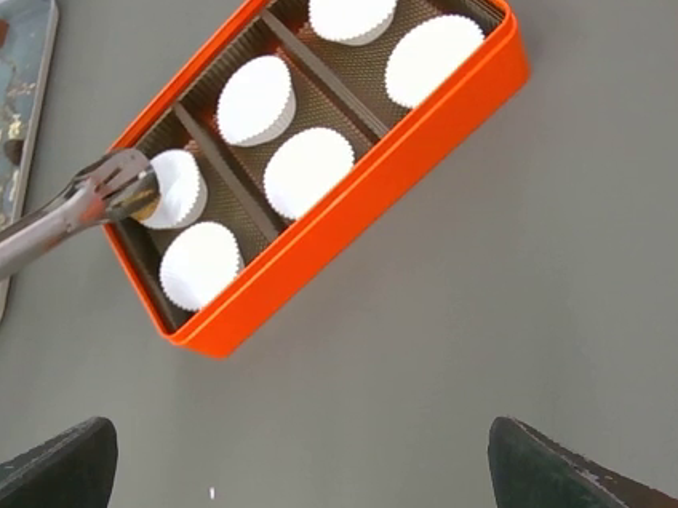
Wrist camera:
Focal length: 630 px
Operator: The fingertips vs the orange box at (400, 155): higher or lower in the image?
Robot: lower
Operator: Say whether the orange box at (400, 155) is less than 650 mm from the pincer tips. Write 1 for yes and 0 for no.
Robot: 1
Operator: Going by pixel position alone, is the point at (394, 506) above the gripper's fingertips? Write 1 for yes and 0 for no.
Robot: 0
